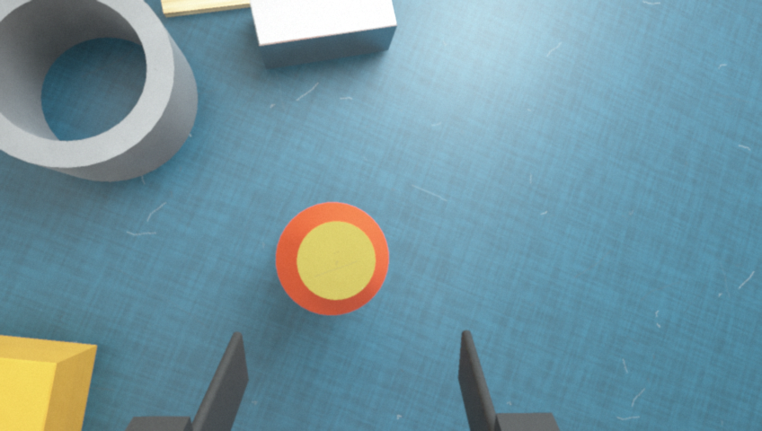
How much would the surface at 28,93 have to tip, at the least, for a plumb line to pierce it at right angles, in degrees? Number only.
90
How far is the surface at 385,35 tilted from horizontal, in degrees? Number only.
90
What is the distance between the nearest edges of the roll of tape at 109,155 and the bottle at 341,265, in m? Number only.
0.09
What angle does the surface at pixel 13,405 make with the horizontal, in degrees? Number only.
0
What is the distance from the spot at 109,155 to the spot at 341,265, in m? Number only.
0.14
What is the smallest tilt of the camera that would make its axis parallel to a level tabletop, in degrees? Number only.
81
